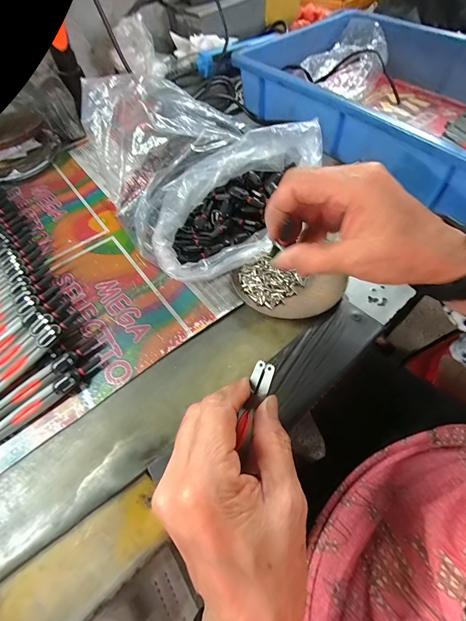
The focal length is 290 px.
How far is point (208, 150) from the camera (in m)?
0.289
